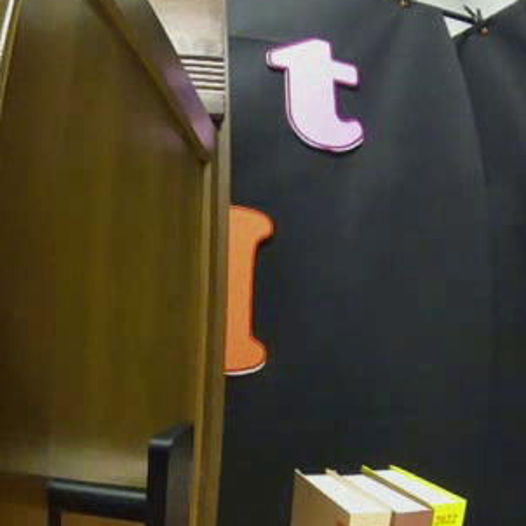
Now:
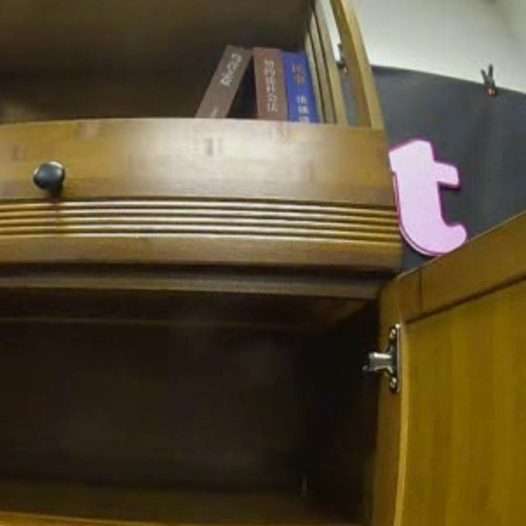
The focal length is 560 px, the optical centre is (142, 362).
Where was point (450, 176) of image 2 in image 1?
[348, 76]
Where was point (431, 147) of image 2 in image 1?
[329, 47]
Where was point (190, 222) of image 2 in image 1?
out of view
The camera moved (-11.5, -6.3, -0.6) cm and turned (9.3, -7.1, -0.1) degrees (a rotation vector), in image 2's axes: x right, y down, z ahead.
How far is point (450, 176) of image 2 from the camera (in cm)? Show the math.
In image 1: (348, 76)
Lens distortion: too large to triangulate
Estimated depth ~ 111.7 cm
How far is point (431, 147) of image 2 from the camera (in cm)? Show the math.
In image 1: (329, 47)
Lens distortion: too large to triangulate
Estimated depth ~ 114.1 cm
